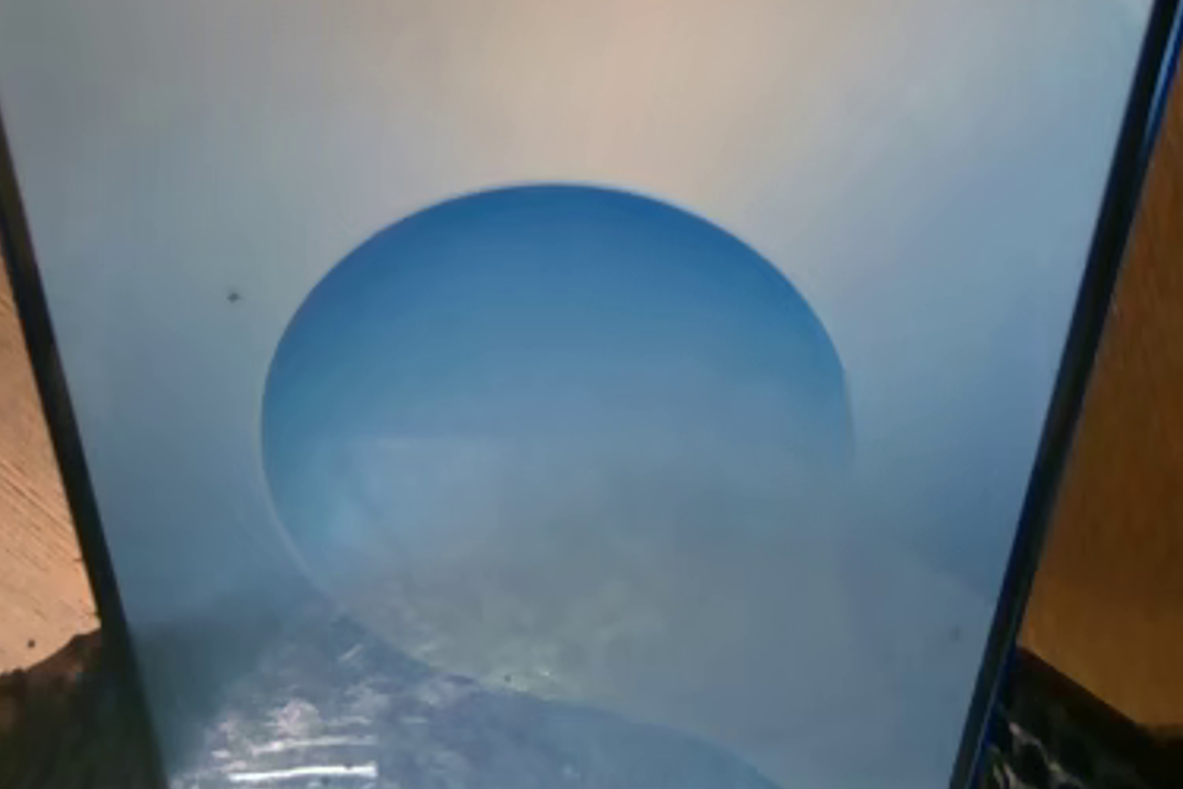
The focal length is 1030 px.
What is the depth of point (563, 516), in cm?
8.3
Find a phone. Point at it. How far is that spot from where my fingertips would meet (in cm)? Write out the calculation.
Where the fingertips would meet: pixel (573, 697), depth ≈ 9.5 cm
Phone: pixel (563, 99), depth ≈ 6.8 cm
Ahead = object depth - fingertip depth = 6.8 - 9.5 = -2.7 cm
Right of the fingertips ≈ 0.0 cm
Down from the fingertips ≈ -4.9 cm
Total distance = sqrt(ahead^2 + right^2 + down^2) = sqrt((-2.7)^2 + 0.0^2 + (-4.9)^2) = 5.6 cm
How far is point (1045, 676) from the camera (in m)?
0.09
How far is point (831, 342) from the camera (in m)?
0.07
